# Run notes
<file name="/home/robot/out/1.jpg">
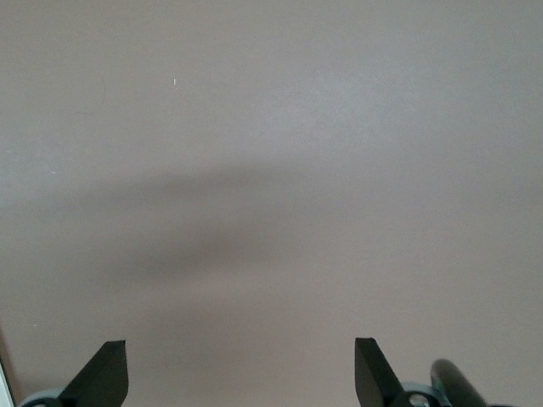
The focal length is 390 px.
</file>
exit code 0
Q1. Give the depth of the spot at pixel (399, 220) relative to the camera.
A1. 0.520 metres

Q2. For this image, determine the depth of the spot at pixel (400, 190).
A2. 0.514 metres

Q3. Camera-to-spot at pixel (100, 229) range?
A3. 0.527 metres

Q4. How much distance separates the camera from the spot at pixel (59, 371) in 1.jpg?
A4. 0.559 metres

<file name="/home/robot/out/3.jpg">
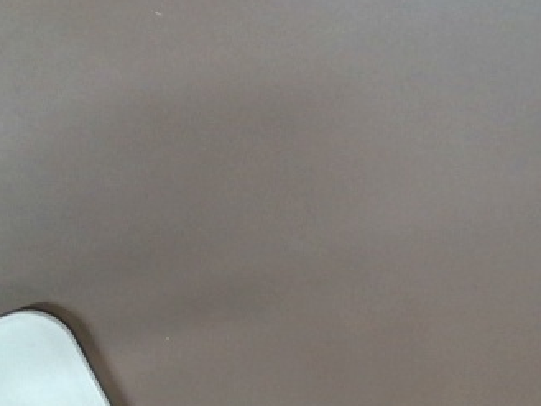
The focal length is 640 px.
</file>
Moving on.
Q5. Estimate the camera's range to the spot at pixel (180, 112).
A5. 0.421 metres

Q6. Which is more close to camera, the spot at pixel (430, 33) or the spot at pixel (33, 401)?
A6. the spot at pixel (430, 33)

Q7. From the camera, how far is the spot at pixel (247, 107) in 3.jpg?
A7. 0.418 metres

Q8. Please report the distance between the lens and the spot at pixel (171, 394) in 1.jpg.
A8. 0.562 metres

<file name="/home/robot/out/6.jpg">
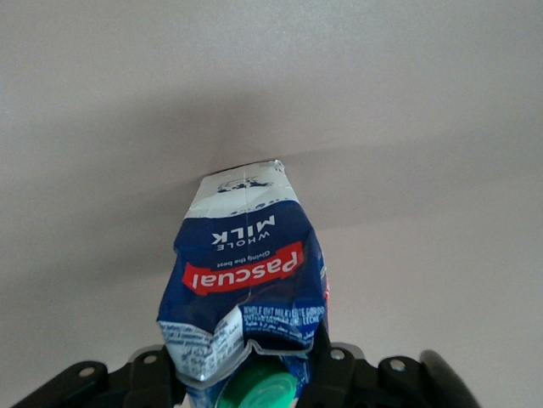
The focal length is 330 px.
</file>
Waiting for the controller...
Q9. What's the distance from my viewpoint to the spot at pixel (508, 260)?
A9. 0.359 metres

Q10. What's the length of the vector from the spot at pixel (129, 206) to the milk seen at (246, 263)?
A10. 0.199 metres

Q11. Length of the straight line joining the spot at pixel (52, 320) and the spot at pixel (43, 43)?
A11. 0.268 metres

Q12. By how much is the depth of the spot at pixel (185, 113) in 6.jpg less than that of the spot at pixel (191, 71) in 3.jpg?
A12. 0.142 metres

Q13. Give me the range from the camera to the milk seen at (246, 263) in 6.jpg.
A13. 0.142 metres

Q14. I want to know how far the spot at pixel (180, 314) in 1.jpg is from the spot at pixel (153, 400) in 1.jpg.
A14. 0.143 metres

